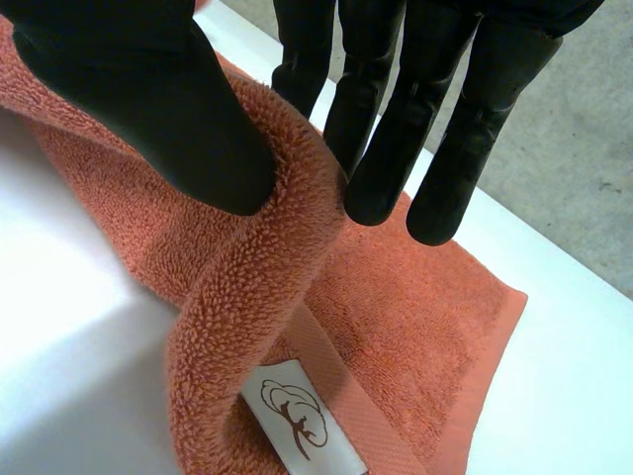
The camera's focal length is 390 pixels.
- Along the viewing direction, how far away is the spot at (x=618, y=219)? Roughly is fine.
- 22in
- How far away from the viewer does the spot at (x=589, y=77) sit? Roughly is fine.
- 21in
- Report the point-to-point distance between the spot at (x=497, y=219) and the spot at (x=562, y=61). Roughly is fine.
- 9in
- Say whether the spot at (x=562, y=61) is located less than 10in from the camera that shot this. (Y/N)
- N
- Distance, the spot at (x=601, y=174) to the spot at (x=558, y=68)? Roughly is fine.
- 6in
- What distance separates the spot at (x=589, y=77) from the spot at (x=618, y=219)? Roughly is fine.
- 8in
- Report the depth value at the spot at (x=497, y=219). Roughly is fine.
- 22in
